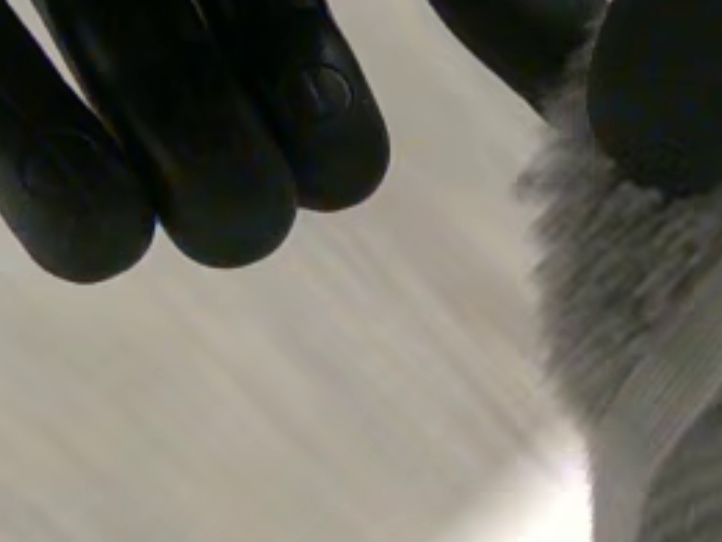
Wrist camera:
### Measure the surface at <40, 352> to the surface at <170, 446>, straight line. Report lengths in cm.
8.8cm

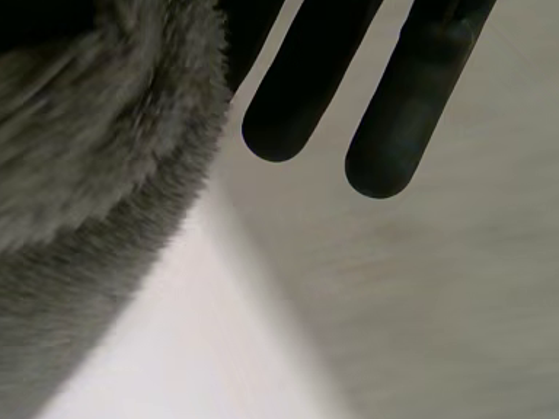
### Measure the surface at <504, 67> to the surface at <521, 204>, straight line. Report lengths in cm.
13.1cm

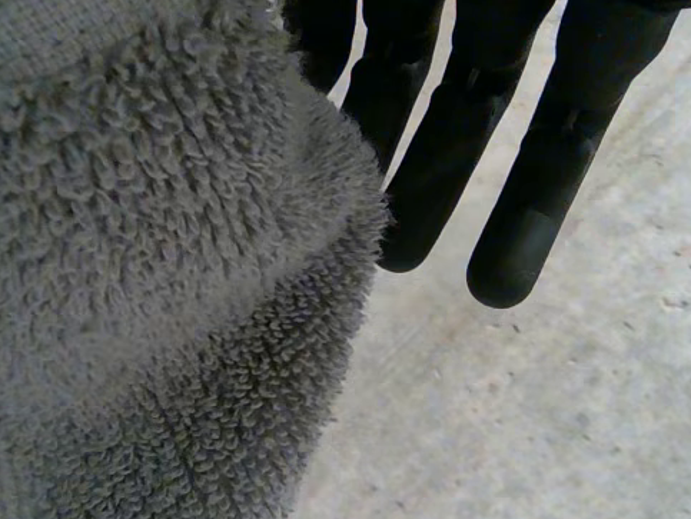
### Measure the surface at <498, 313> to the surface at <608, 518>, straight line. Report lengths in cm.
25.8cm

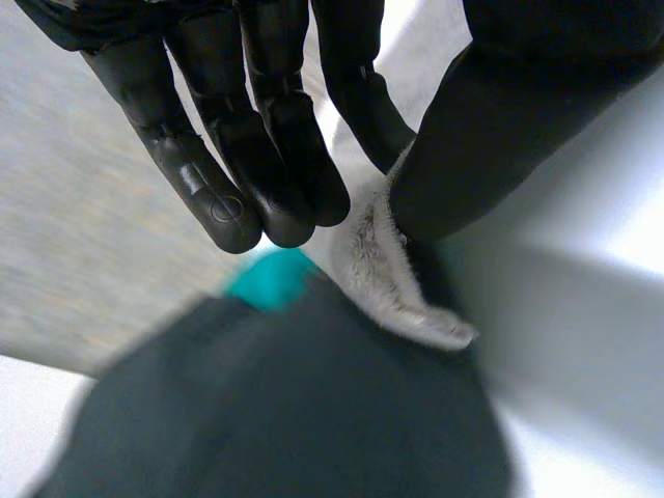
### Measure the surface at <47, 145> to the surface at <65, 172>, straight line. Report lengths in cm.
3.9cm

